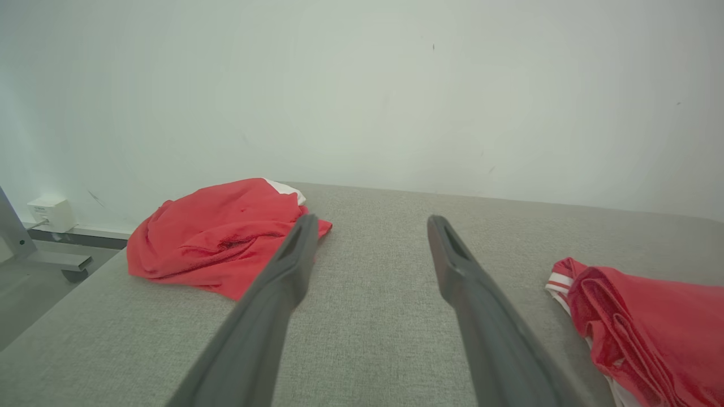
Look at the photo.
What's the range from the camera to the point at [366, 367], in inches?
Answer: ~7.9 in
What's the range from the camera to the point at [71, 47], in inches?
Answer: ~21.7 in
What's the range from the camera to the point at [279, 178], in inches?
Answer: ~26.2 in
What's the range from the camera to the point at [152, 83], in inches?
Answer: ~22.9 in
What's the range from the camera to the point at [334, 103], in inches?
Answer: ~23.1 in
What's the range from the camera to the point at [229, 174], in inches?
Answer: ~26.3 in
